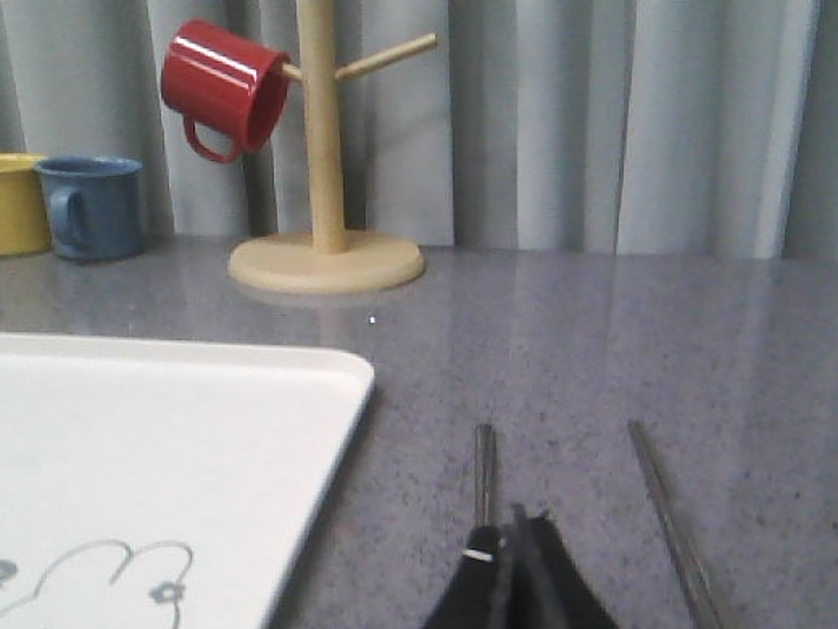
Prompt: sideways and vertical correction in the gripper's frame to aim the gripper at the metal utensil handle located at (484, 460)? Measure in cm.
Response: 1.2 cm left, 9.3 cm down.

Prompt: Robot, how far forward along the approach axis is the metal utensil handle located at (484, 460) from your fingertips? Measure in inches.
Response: 8.7 in.

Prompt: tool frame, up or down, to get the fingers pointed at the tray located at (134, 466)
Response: Down.

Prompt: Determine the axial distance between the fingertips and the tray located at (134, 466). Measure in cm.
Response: 20.6 cm.

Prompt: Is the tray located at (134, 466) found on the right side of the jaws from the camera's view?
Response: No.

